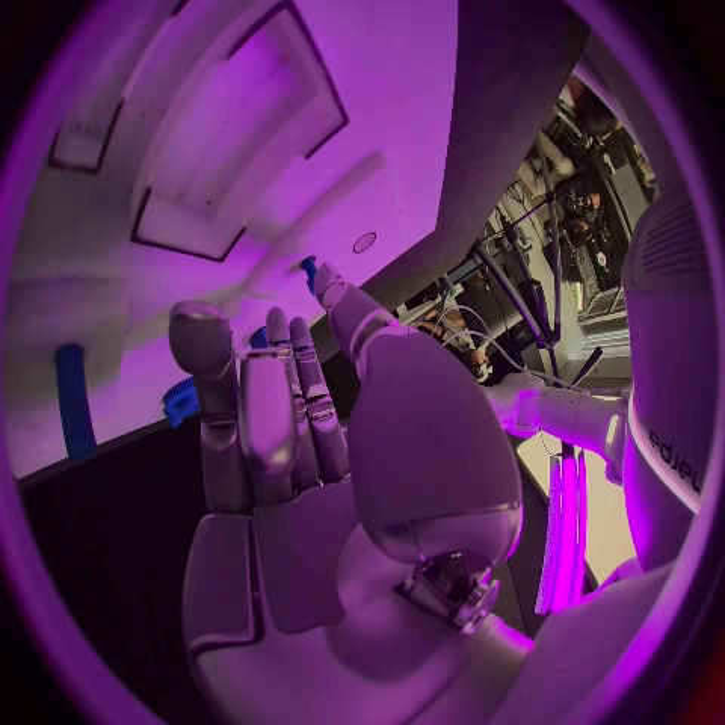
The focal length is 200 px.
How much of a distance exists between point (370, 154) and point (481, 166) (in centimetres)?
14.7

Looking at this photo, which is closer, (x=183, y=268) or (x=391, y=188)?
(x=183, y=268)

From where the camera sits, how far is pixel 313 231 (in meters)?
0.11

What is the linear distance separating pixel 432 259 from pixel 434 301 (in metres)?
1.22

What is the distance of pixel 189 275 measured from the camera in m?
0.08

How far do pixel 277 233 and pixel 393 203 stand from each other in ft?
0.30

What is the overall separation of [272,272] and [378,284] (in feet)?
0.69

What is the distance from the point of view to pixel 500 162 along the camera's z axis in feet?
0.49

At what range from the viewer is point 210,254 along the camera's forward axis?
0.206 feet

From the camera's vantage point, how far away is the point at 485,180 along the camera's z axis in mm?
173

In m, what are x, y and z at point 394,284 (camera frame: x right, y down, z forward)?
(0.071, -0.116, 0.368)

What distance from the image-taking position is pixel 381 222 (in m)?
0.15

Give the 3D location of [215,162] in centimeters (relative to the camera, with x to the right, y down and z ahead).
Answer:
(-4.2, -4.7, 4.0)

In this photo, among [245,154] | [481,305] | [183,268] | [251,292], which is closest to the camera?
[245,154]

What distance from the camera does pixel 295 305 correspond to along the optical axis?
0.19 m

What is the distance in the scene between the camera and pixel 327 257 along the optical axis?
147 mm

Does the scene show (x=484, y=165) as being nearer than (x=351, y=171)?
No

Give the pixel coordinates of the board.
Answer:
[228, 144]
